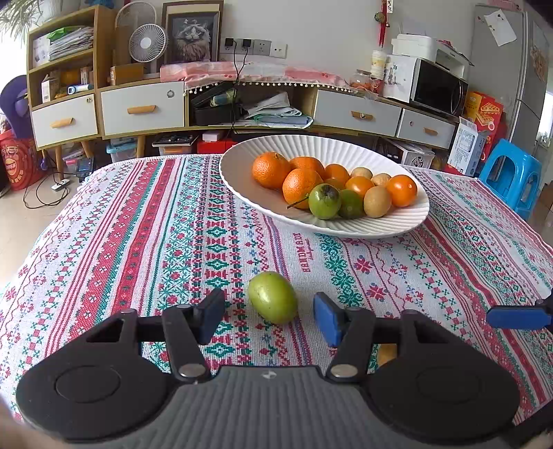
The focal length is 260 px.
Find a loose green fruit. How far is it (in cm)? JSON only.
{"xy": [272, 297], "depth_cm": 12.2}
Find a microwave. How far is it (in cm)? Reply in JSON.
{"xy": [437, 88], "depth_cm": 81.9}
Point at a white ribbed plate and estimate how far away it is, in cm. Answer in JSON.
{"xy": [241, 172], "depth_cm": 20.7}
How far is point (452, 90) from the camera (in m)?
0.82
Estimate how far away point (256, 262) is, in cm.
16.6
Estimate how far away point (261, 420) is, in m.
0.04
